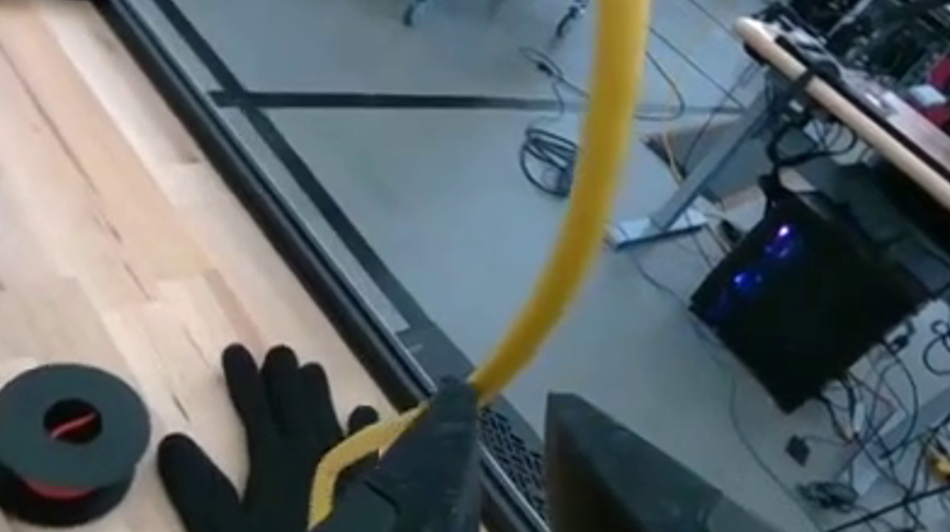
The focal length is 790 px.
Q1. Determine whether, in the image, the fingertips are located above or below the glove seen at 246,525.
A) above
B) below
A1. A

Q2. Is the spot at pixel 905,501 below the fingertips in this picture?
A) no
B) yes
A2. B

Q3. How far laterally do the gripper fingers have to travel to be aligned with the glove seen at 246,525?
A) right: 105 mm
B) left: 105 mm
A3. B

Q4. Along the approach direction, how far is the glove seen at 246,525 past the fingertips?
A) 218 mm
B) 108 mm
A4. A

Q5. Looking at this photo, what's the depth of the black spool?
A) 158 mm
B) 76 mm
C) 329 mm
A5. C

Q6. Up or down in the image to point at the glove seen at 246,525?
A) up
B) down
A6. B

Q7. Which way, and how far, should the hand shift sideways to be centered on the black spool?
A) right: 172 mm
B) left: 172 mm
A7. B

